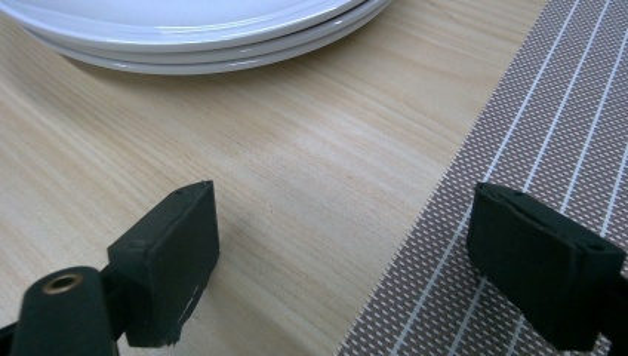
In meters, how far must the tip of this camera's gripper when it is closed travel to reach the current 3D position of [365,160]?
0.02

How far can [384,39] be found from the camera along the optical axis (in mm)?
152

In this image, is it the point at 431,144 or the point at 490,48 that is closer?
the point at 431,144

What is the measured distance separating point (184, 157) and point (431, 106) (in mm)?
100

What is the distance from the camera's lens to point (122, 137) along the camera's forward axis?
0.12 metres

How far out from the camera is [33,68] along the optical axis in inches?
5.61

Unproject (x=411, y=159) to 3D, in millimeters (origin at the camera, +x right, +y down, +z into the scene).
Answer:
(37, -7, 120)

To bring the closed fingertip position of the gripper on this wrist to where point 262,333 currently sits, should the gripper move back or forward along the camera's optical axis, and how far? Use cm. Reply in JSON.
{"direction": "back", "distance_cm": 2.1}

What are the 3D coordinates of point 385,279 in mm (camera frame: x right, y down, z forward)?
(22, 31, 98)

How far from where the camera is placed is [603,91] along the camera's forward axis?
0.14 meters

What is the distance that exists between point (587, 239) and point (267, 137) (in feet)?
0.32

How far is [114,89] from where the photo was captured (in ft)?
0.45

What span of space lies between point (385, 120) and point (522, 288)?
7.6 cm

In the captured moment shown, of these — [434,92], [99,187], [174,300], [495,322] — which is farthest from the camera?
[434,92]

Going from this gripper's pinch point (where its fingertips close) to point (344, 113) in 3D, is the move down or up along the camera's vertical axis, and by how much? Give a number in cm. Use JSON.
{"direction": "up", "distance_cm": 3.5}

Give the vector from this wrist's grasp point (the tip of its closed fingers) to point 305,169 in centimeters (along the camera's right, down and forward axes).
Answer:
(-1.1, -1.2, 0.5)

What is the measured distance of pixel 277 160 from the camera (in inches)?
4.69

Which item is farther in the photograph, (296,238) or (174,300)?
(296,238)

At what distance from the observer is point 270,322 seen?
0.304 feet

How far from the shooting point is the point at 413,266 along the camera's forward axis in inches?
3.95

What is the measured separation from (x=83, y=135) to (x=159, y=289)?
96 millimetres

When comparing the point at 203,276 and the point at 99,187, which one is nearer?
the point at 203,276

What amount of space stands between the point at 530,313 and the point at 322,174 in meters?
0.07

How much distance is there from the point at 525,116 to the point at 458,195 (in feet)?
0.16

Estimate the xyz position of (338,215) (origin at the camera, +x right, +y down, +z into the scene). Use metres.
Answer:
(0.009, 0.012, 0.109)

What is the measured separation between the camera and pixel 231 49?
0.11 meters

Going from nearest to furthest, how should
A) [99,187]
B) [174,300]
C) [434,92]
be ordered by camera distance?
1. [174,300]
2. [99,187]
3. [434,92]
